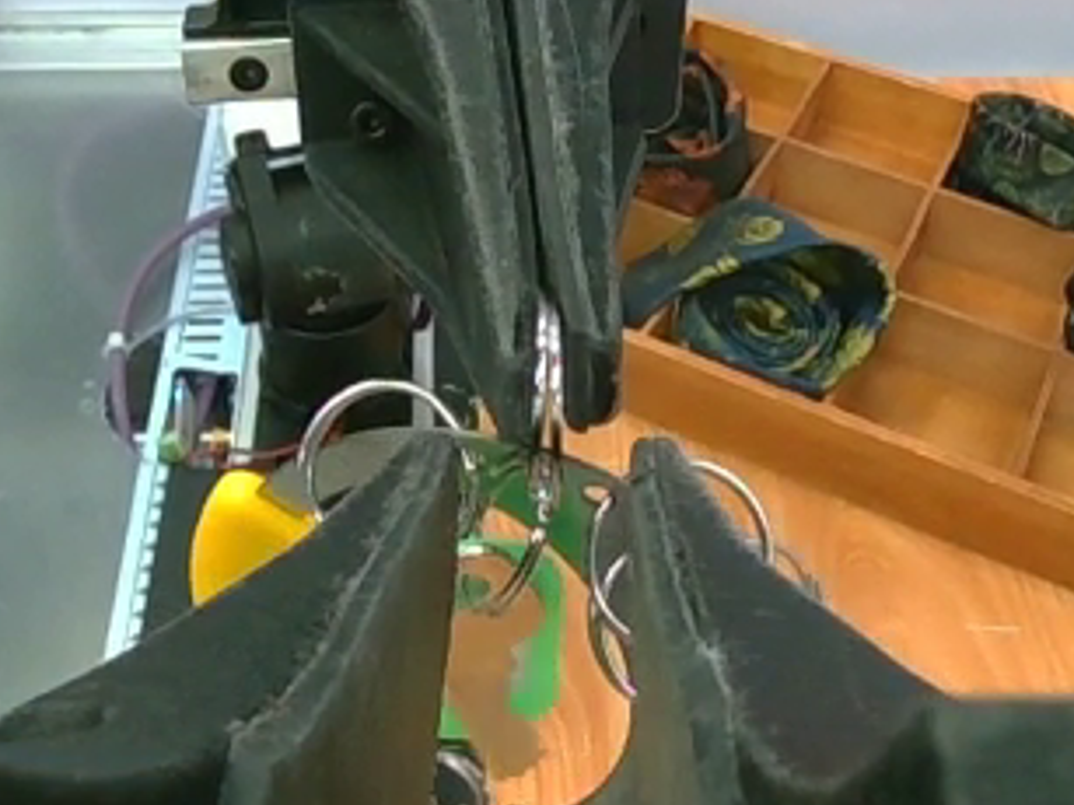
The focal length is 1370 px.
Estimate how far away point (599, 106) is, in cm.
15.7
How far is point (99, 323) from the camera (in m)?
0.662
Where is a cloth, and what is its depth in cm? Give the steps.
Pixel: (785, 302)
Endpoints: (662, 248), (876, 336)
Apparent span = √((876 - 662)² + (336 - 248)²) = 231 px
Real span ≈ 10.8 cm
Depth = focal length × real span / apparent span = 1370 × 10.8 / 231 = 64.1 cm
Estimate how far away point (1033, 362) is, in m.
0.628
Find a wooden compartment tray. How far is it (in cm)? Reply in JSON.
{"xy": [1016, 474], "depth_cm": 59.0}
